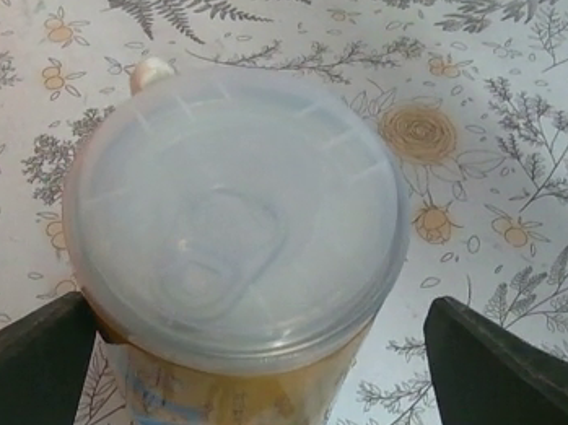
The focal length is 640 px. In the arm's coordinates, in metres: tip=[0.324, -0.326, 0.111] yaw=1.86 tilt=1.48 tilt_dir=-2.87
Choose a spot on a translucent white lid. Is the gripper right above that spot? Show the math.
Translucent white lid: pixel (238, 225)
Spot straight below the gripper: (253, 314)
Gap right in the image ≈ -0.007 m
Gap up in the image ≈ -0.004 m
Image right, in the arm's axes = (cos(yaw), sin(yaw)) = (cos(1.86), sin(1.86)) = (-0.285, 0.958)
Image up, in the arm's axes = (-sin(yaw), cos(yaw)) = (-0.958, -0.285)
Move = gap right × image right + gap up × image up = -0.007 × (-0.285, 0.958) + (-0.004) × (-0.958, -0.285) = (0.006, -0.006) m
Target = tip + move = (0.324, -0.326) + (0.006, -0.006) = (0.330, -0.332) m
Length of the move = √(0.006² + (-0.006)²) = 0.008 m
Lined up (within 0.02 m)? 0.008 < 0.02, so yes
